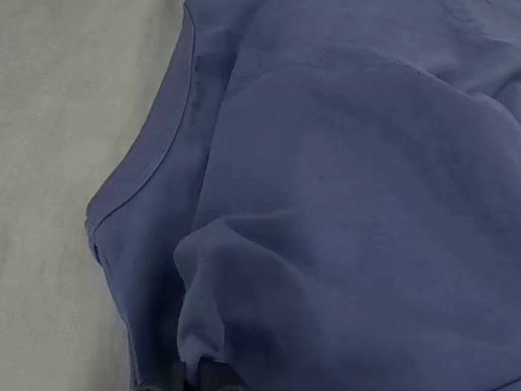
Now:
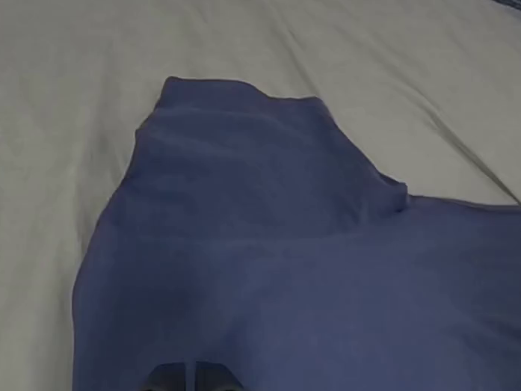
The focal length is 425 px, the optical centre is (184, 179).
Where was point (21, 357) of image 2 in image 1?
[133, 36]
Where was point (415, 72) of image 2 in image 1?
out of view
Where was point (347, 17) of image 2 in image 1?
out of view
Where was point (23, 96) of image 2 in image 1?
out of view
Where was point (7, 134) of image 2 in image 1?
out of view
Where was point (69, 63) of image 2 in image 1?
out of view
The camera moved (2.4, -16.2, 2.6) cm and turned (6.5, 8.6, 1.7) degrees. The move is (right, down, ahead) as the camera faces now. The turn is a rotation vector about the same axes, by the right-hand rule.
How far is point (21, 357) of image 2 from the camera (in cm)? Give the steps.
Same point in image 1: (133, 36)
Lens distortion: too large to triangulate
Depth ≈ 22.4 cm
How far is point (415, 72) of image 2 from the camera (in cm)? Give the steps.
Same point in image 1: out of view, so can't triangulate
Depth ≈ 48.8 cm
